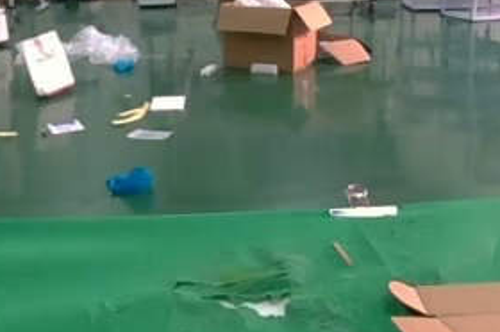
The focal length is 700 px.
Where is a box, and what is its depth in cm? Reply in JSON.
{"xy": [258, 36], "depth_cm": 416.3}
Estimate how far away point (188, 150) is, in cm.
307.8
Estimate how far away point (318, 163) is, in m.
2.948
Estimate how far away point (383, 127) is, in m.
3.286
